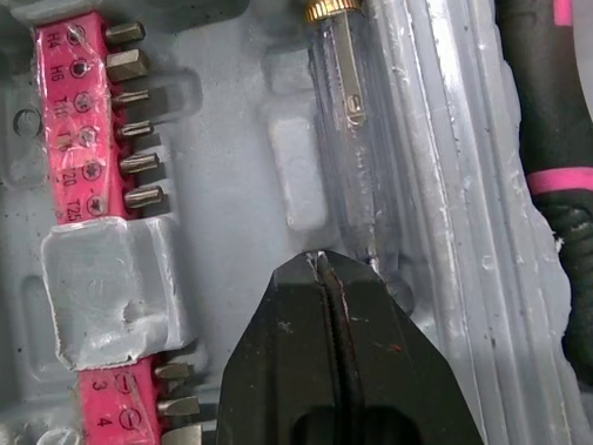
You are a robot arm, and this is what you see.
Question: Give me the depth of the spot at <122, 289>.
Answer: 100 millimeters

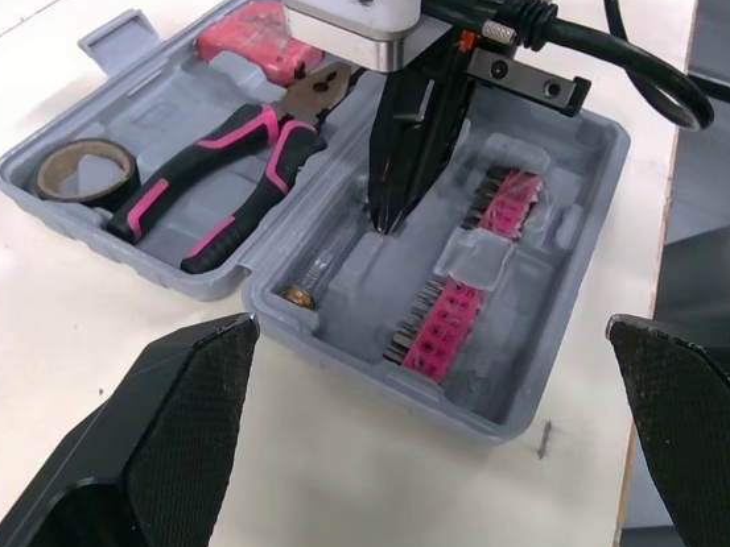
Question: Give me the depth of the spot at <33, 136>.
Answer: 241 millimeters

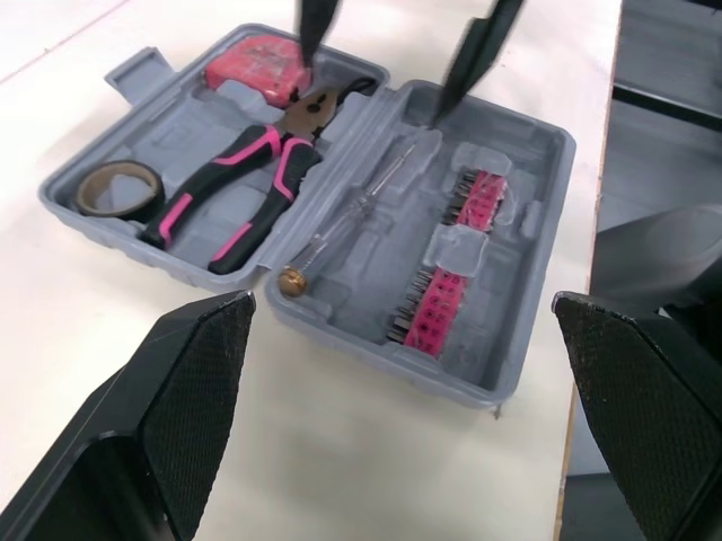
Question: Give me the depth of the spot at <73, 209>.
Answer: 228 millimeters

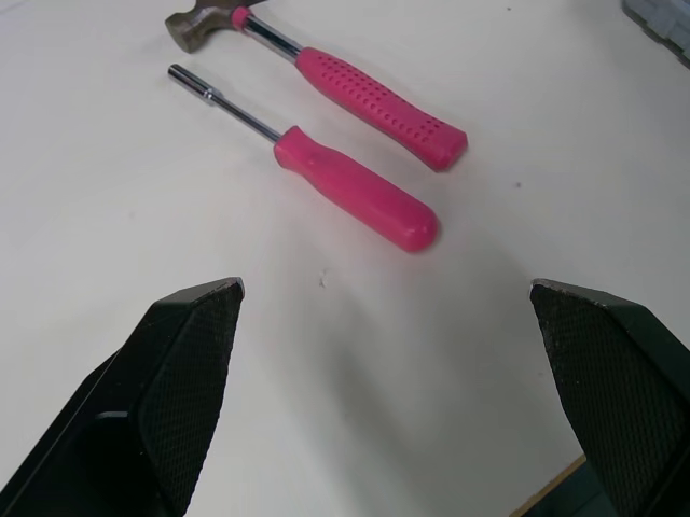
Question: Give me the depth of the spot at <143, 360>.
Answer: 62 millimeters

